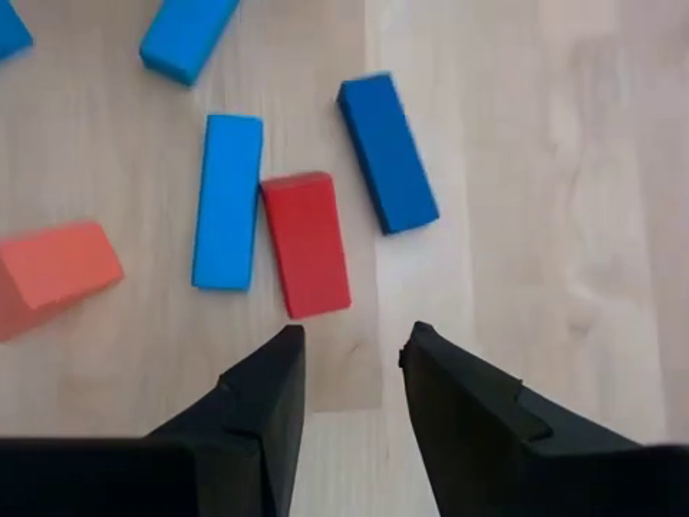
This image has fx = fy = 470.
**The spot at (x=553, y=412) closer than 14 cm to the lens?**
yep

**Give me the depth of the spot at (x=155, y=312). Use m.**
The camera is 0.198 m from the spot at (x=155, y=312).

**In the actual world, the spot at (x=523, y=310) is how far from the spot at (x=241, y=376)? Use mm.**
Close to 185 mm.

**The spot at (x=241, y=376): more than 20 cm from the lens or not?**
nope

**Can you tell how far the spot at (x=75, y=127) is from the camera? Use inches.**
It's about 7.9 in away.

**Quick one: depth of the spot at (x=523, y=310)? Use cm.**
Maybe 22.9 cm.

